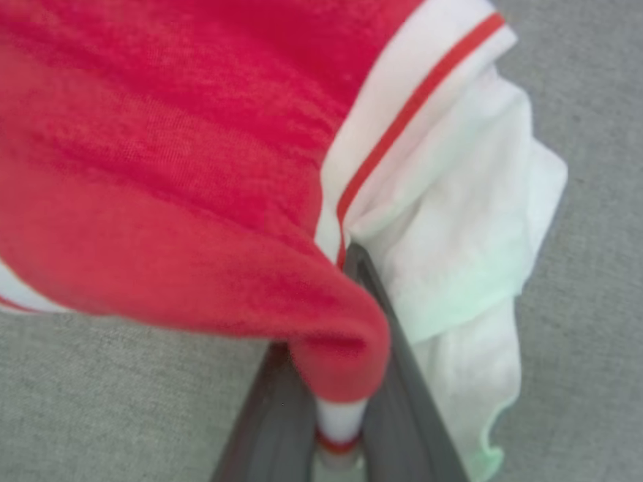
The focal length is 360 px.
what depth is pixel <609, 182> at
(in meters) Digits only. 0.121
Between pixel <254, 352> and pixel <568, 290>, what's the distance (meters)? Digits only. 0.109
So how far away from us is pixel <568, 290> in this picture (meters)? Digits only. 0.121
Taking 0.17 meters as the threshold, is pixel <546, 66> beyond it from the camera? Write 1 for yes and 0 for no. 0
